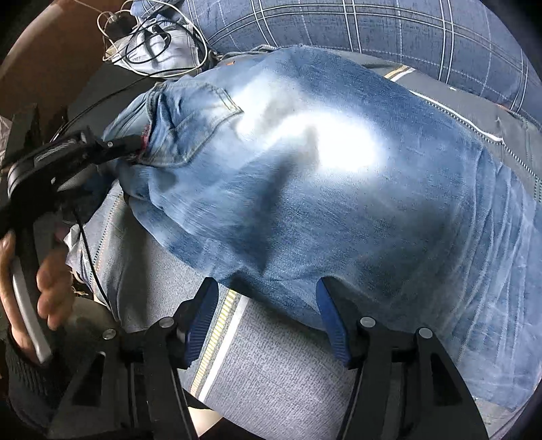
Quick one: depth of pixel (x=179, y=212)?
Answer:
~15.0 cm.
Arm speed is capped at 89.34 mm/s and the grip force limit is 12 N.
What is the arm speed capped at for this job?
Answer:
89.34 mm/s
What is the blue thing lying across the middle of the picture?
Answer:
A pair of denim jeans
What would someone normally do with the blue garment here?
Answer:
It is normally worn on the legs as clothing.
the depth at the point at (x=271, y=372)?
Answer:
~12.2 cm.
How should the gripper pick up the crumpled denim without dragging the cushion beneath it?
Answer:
Pinch a loose fold of the fabric and lift it gently straight up.
